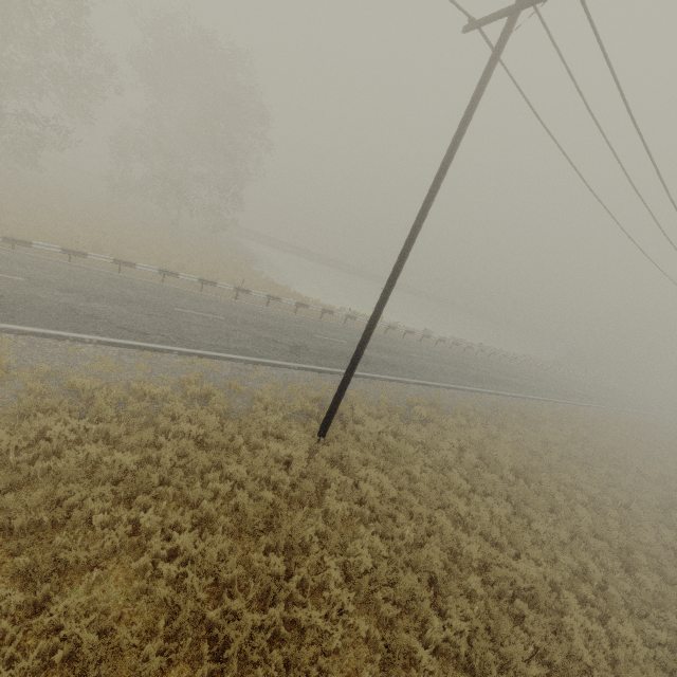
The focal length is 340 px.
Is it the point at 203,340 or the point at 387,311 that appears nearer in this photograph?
the point at 203,340

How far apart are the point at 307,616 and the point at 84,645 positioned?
10.8 feet

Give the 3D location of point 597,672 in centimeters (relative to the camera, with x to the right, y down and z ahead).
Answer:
(554, 714, 725)

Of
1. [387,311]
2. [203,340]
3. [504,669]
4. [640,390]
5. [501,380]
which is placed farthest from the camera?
[640,390]

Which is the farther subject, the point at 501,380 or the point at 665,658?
the point at 501,380

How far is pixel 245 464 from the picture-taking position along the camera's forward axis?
8.73 metres

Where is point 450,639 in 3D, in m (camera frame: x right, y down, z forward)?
(2.22, 5.99, 6.73)

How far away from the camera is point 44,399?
8.30m

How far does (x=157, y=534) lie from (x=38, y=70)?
2842 cm

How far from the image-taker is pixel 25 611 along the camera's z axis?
4.91 metres

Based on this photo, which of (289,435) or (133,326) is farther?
(133,326)

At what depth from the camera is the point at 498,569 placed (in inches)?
334

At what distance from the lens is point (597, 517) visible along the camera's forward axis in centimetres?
1281

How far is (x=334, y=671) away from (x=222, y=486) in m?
3.97

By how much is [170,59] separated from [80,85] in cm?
764

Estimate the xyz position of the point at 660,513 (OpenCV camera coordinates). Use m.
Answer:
(15.04, 8.17, 15.80)

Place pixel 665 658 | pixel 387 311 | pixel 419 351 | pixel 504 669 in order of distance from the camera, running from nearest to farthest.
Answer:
1. pixel 504 669
2. pixel 665 658
3. pixel 419 351
4. pixel 387 311

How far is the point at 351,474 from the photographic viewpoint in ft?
32.9
